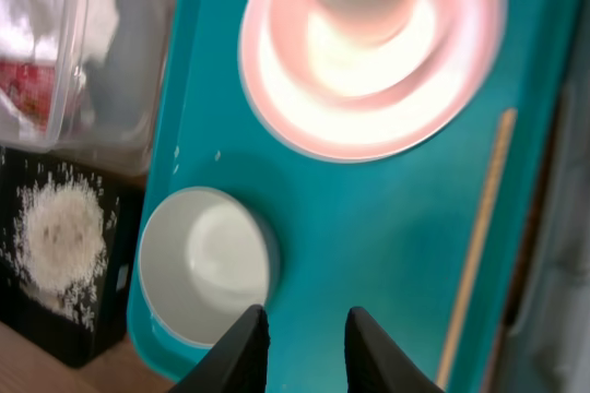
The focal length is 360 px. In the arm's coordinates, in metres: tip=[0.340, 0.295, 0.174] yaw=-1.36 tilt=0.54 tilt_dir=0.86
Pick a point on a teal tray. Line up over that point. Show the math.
Teal tray: at (369, 219)
Spot straight below the gripper: (388, 241)
Offset right in the image ~ -0.014 m
Offset up in the image ~ 0.015 m
Image right, in the arm's axes = (cos(yaw), sin(yaw)) = (cos(-1.36), sin(-1.36)) = (0.209, -0.978)
Image up, in the arm's axes = (-sin(yaw), cos(yaw)) = (0.978, 0.209)
Move = offset right * image right + offset up * image up = -0.014 * (0.209, -0.978) + 0.015 * (0.978, 0.209) = (0.012, 0.017) m
Goal = tip + move = (0.340, 0.295) + (0.012, 0.017) = (0.352, 0.312) m
Length of the move = sqrt(0.012**2 + 0.017**2) = 0.021 m
Already lined up (within 0.02 m)? 0.021 >= 0.02, so no
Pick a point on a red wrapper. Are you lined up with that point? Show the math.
Red wrapper: at (25, 80)
Spot straight below the gripper: (388, 241)
Offset right in the image ~ -0.340 m
Offset up in the image ~ 0.142 m
Image right, in the arm's axes = (cos(yaw), sin(yaw)) = (cos(-1.36), sin(-1.36)) = (0.209, -0.978)
Image up, in the arm's axes = (-sin(yaw), cos(yaw)) = (0.978, 0.209)
Move = offset right * image right + offset up * image up = -0.340 * (0.209, -0.978) + 0.142 * (0.978, 0.209) = (0.068, 0.362) m
Goal = tip + move = (0.340, 0.295) + (0.068, 0.362) = (0.408, 0.657) m
Length of the move = sqrt(0.068**2 + 0.362**2) = 0.368 m
Lined up (within 0.02 m)? 0.368 >= 0.02, so no
